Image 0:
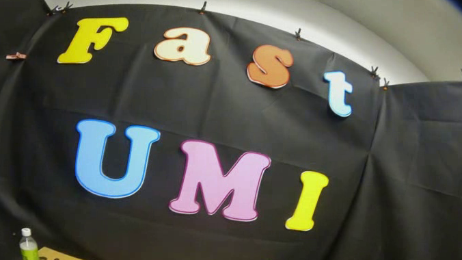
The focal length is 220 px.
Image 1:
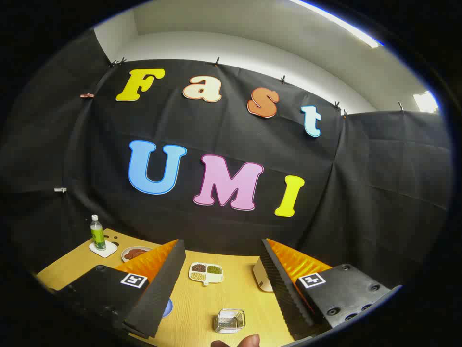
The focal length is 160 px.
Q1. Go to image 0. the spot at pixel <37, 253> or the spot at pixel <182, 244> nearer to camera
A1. Between the spot at pixel <37, 253> and the spot at pixel <182, 244>, the one that comes first in depth is the spot at pixel <37, 253>.

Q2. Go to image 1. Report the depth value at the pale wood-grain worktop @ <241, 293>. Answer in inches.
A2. The pale wood-grain worktop @ <241, 293> sits 18.2 inches from the camera.

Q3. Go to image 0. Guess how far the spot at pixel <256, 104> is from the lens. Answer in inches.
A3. The photo places the spot at pixel <256, 104> at a depth of 33.5 inches.

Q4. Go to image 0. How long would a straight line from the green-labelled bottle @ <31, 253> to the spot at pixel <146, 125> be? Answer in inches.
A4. The real-world distance between the green-labelled bottle @ <31, 253> and the spot at pixel <146, 125> is approximately 25.6 inches.

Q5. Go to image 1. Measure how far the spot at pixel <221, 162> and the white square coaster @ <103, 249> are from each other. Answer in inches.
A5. As the crow flies, the spot at pixel <221, 162> to the white square coaster @ <103, 249> is 32.3 inches.

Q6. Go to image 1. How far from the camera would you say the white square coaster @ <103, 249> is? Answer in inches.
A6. The white square coaster @ <103, 249> appears at a camera distance of 19.5 inches.

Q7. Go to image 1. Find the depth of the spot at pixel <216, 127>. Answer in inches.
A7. The spot at pixel <216, 127> appears at a camera distance of 30.9 inches.

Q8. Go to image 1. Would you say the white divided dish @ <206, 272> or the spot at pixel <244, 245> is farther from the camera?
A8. Given the white divided dish @ <206, 272> and the spot at pixel <244, 245>, the farther one from the lens is the spot at pixel <244, 245>.

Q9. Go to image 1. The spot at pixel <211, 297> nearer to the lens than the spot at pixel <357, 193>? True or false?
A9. true

